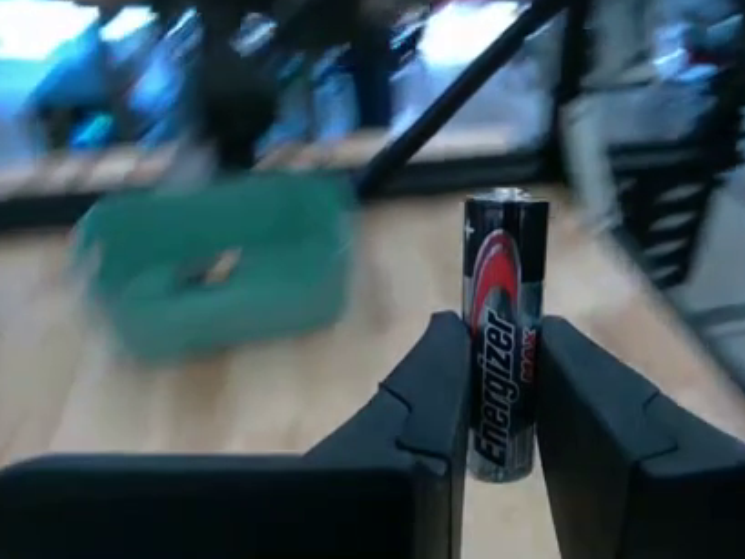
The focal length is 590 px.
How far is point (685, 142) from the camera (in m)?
0.743
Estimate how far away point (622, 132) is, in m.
0.706
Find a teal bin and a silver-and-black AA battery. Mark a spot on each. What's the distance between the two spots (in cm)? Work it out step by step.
Teal bin: at (272, 219), depth: about 55.7 cm
Silver-and-black AA battery: at (507, 217), depth: about 9.3 cm
Gap across the image: about 17.9 cm
Depth gap = 55.7 - 9.3 = 46.4 cm
Distance = sqrt(gap across the image^2 + depth gap^2) = sqrt(17.9^2 + 46.4^2) = 49.7 cm
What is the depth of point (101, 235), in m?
0.477
